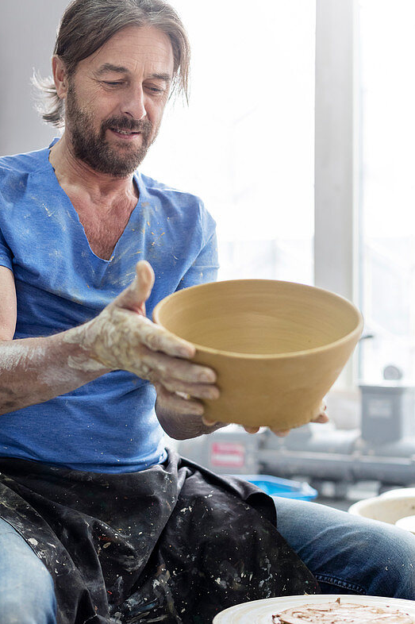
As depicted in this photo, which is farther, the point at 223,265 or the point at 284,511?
the point at 223,265

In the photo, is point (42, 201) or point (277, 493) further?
point (277, 493)

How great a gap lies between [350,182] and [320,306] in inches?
69.2

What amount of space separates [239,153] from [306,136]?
26 centimetres

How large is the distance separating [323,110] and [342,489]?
49.2 inches

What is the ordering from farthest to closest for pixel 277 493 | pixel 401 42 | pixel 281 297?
pixel 401 42 > pixel 277 493 > pixel 281 297

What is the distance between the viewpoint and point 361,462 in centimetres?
247

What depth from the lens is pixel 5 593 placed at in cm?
92

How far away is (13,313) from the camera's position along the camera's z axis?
1.18 m

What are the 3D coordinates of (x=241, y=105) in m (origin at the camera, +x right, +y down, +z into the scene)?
(0.12, -0.75, 3.00)

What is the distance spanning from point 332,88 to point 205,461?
1312 mm

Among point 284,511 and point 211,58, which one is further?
point 211,58

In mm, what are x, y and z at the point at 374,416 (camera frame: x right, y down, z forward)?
(492, 307, 2484)

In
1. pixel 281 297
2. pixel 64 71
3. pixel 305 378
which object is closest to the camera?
pixel 305 378

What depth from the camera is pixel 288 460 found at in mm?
2569

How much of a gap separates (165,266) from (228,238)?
1.66m

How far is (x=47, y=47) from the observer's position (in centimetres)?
304

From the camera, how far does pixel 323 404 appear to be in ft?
3.52

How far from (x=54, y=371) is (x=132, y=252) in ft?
1.19

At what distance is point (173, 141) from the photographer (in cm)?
314

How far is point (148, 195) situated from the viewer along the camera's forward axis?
4.78ft

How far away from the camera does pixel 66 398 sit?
49.2 inches

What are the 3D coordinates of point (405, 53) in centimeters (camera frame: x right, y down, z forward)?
(66, -86, 273)
